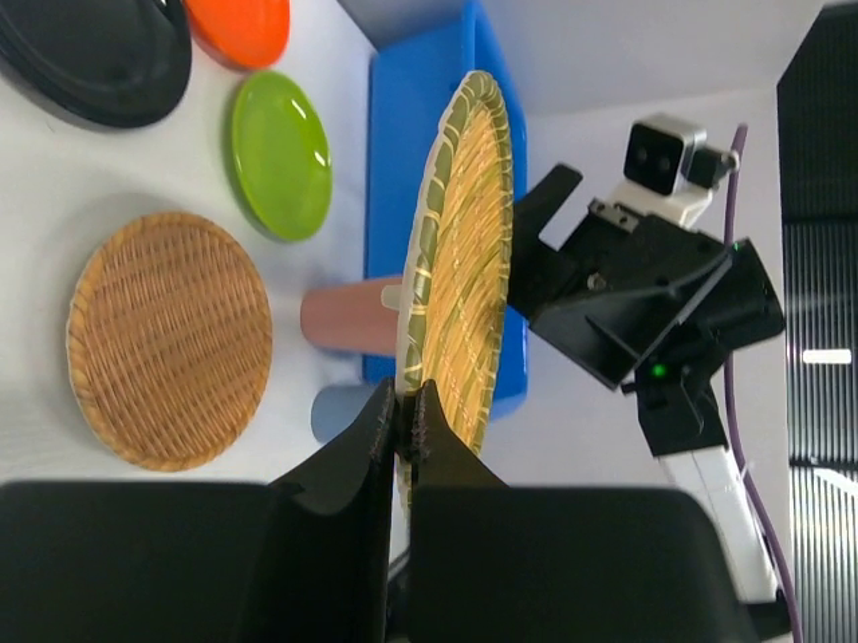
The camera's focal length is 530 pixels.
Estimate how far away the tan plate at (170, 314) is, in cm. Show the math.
True span ~ 16.9 cm
Opposite edges: (169, 213), (169, 470)
Apparent span = 470 - 213 = 257 px
Distance = focal length * true span / apparent span = 530 * 16.9 / 257 = 34.9 cm
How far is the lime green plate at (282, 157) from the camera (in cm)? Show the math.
True span ~ 14.7 cm
Opposite edges: (262, 71), (299, 238)
Apparent span = sqrt((299 - 262)**2 + (238 - 71)**2) = 171 px
Distance = focal length * true span / apparent span = 530 * 14.7 / 171 = 45.6 cm
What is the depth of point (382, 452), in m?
0.094
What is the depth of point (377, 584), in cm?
6.9
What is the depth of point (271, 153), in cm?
47.3
